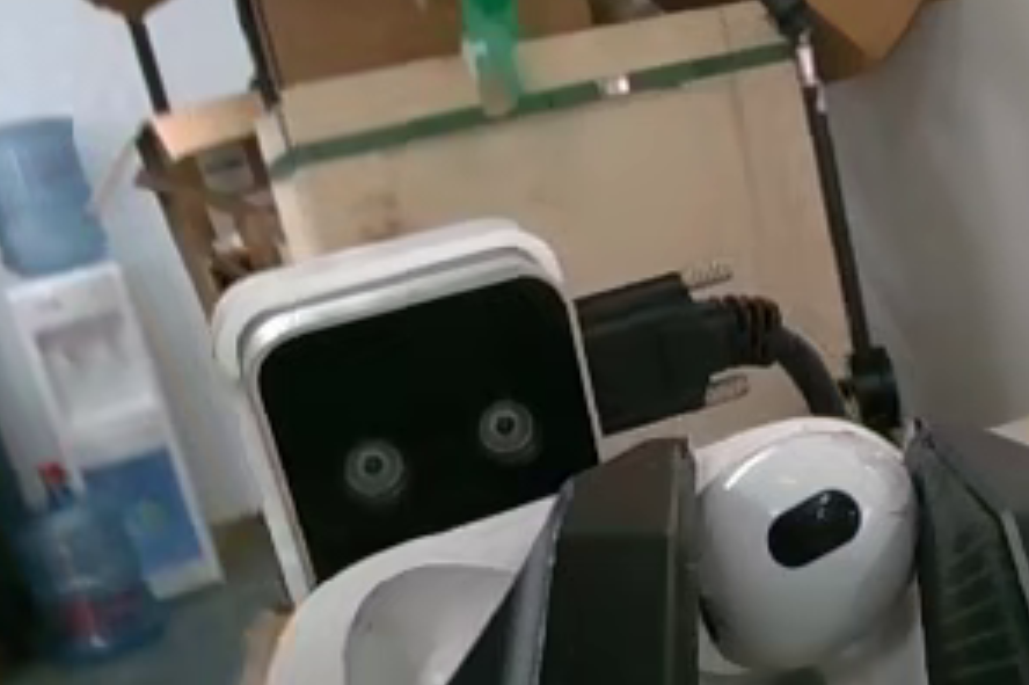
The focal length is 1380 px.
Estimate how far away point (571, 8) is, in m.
1.027
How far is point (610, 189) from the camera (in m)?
1.039
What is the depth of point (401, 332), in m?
0.178
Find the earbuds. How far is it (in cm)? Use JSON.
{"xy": [804, 544], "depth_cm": 9.4}
